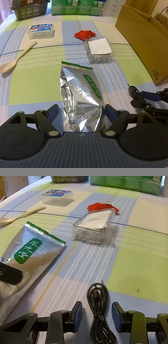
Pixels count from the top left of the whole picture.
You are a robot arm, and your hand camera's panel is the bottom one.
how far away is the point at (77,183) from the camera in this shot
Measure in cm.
53.2 centimetres
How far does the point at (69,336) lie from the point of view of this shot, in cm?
13.8 centimetres
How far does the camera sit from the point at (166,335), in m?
0.057 metres
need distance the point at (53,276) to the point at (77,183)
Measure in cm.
46.9 centimetres
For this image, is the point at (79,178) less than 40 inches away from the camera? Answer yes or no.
Yes
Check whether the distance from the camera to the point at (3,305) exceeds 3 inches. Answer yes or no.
Yes
